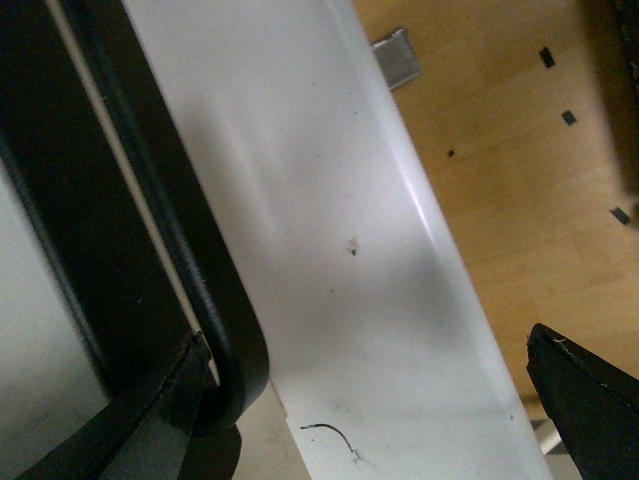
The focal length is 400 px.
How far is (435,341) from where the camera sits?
0.237 m

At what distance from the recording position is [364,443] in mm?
279

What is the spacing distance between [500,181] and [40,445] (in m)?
0.937

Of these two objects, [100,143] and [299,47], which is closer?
[100,143]

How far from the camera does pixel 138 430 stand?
2.78 inches

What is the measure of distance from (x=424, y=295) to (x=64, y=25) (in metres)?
0.203

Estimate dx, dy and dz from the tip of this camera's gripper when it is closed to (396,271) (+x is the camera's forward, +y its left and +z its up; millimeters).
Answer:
(136, -37, 6)

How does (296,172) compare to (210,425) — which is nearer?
(210,425)

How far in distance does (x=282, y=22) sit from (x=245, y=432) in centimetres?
21.6

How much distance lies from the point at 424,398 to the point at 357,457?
7.6cm

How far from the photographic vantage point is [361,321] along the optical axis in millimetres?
255

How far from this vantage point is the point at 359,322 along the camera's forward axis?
0.841 feet

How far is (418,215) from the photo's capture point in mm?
224

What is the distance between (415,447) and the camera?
262mm

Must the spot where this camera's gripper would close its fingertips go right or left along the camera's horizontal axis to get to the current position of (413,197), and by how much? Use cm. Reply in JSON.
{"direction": "right", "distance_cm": 4.4}

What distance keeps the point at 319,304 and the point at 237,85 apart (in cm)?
15.1

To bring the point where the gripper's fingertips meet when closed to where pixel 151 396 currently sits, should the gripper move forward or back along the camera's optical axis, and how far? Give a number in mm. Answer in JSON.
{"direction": "back", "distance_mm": 25}

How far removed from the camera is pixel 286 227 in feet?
0.859

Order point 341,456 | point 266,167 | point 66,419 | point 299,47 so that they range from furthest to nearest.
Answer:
1. point 341,456
2. point 266,167
3. point 299,47
4. point 66,419

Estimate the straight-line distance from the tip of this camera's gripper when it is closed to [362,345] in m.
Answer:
0.165

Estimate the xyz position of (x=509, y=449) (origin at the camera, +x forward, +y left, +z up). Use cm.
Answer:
(23.4, -11.3, -12.1)

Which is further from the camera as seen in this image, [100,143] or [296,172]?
[296,172]

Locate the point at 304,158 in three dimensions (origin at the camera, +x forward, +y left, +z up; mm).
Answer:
(245, 9, 53)

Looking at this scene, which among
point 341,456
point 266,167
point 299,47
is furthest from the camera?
point 341,456

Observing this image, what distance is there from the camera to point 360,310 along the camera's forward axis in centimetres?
25.4

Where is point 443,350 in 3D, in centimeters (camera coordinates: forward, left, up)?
(23.7, -7.4, -6.2)
